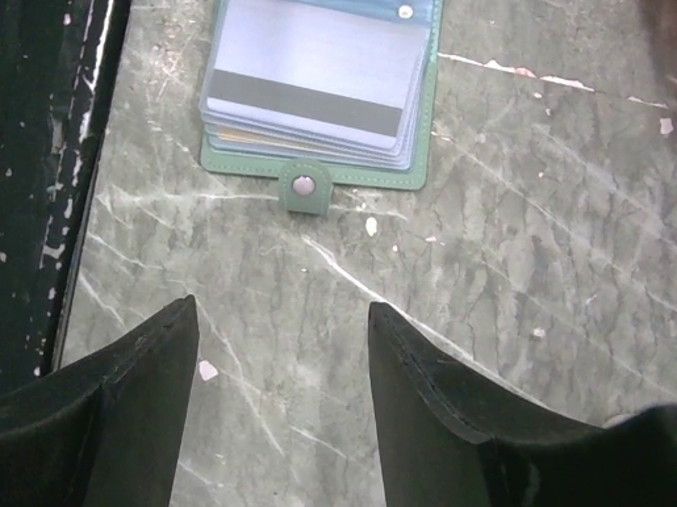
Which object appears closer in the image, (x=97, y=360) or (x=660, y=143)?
(x=97, y=360)

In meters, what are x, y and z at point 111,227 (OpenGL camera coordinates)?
(-0.110, 0.012, -0.269)

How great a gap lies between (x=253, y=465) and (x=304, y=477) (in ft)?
0.09

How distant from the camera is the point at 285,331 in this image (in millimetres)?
277

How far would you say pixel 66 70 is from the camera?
0.26 metres

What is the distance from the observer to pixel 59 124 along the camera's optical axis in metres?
0.26

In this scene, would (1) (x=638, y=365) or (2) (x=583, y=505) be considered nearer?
(2) (x=583, y=505)

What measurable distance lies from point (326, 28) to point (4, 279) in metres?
0.20

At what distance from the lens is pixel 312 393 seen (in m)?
0.28

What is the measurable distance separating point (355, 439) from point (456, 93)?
172mm

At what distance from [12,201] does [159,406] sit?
8.22 inches

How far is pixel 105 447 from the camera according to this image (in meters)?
0.08

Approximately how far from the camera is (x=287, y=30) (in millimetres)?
250

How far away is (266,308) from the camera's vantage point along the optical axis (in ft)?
0.90

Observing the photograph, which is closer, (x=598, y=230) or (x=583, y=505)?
(x=583, y=505)

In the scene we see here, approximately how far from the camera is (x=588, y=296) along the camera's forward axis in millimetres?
278

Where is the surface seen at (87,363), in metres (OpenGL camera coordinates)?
(-0.044, -0.019, -0.097)

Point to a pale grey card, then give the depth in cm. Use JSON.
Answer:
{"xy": [318, 70], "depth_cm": 25.1}
